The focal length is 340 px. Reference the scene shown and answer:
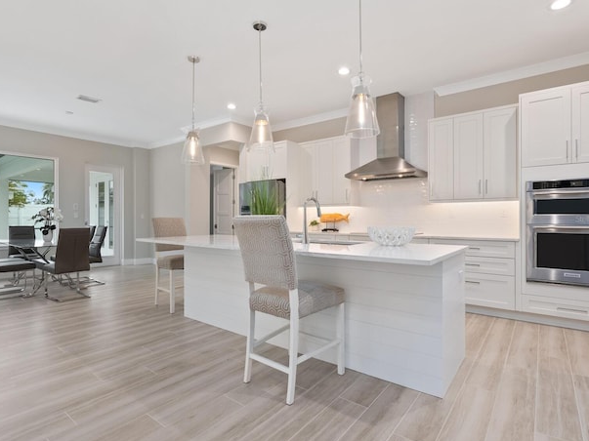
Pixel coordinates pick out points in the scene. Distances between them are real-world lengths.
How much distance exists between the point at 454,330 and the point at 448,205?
2.58 metres

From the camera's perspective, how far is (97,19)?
9.42ft

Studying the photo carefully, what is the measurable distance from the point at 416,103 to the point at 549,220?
88.9 inches

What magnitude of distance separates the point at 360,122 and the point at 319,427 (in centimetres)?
180

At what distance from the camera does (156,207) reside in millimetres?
7659

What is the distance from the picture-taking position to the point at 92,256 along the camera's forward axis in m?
5.44

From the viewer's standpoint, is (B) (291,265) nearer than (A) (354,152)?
Yes

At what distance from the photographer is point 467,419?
176 centimetres

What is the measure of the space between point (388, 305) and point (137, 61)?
357 cm

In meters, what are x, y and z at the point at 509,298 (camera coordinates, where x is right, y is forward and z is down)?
(2.21, 3.46, 0.80)

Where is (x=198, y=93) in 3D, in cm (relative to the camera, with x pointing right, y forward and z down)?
(-131, 464, -174)

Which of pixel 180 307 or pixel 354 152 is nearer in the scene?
pixel 180 307

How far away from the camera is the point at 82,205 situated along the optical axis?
22.5 feet

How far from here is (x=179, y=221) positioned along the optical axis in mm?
4423

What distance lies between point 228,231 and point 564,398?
5.95m

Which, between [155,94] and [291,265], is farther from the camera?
[155,94]

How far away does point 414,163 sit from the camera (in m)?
4.63

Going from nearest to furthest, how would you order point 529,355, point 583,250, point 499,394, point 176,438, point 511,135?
point 176,438
point 499,394
point 529,355
point 583,250
point 511,135

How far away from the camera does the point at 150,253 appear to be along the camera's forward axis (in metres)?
7.89

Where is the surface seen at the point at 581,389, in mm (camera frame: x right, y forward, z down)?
(1751, 2043, 1033)

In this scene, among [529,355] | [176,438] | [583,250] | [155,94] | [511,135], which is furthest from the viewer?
[155,94]

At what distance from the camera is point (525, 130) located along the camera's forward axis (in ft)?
11.1

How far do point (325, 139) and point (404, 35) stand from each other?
2.30m
